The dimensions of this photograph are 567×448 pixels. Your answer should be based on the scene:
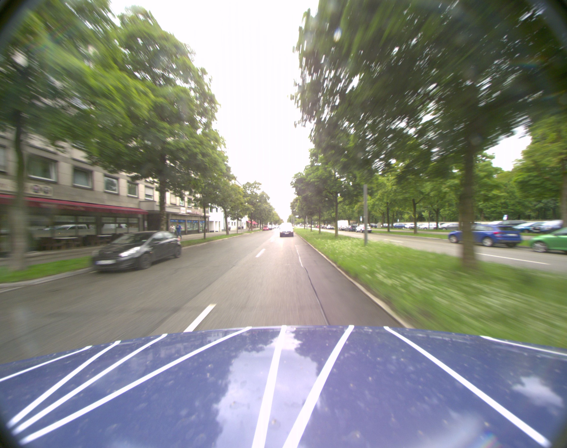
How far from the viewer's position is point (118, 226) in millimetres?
19435

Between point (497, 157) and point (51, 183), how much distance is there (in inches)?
1663

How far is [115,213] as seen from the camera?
51.0 ft

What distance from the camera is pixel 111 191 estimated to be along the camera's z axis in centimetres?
1693

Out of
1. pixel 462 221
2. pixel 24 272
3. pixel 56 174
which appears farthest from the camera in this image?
pixel 56 174

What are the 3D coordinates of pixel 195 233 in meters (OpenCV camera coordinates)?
(-14.34, 1.23, 31.93)

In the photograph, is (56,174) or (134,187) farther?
(134,187)

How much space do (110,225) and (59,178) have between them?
25.7ft

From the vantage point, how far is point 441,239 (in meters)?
20.5

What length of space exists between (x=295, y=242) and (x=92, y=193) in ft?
53.2

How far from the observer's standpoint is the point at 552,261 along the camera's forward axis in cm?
907

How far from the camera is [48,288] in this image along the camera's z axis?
5.96 metres

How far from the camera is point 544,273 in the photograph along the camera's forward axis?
6667 mm

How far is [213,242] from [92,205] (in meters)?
9.34

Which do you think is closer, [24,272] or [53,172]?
[24,272]

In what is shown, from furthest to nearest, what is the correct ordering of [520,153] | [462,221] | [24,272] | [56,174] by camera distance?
1. [520,153]
2. [56,174]
3. [24,272]
4. [462,221]

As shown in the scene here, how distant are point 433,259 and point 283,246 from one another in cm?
913

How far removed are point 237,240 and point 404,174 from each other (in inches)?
764

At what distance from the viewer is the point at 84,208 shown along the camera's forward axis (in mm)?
13092

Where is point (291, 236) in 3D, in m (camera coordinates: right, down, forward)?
(0.86, 1.37, 26.41)

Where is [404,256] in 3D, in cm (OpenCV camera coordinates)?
(501, 126, 831)

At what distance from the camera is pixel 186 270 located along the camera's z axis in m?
7.88

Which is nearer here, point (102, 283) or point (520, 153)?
point (102, 283)
